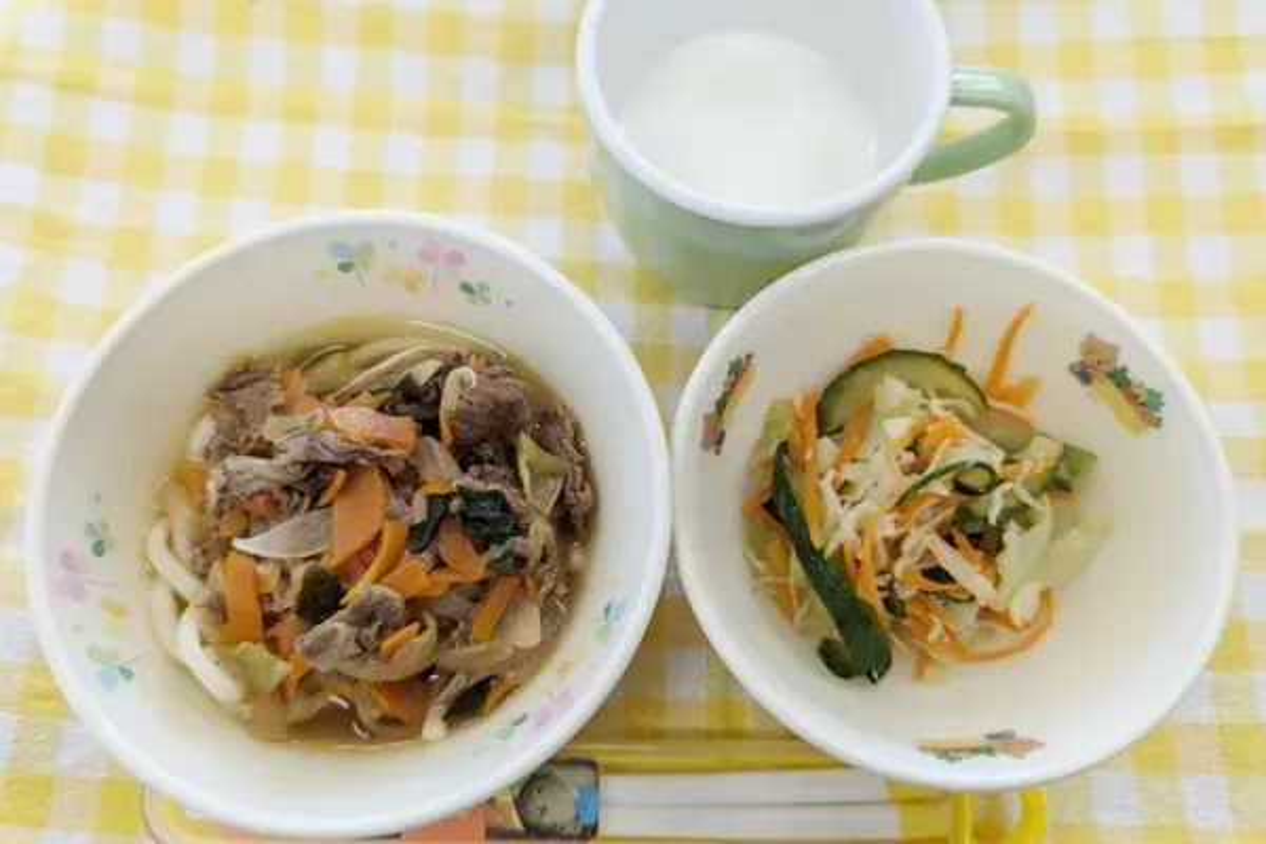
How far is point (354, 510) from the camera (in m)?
0.376
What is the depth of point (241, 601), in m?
0.378
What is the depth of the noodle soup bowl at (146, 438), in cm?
36.9
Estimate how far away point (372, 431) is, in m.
0.383
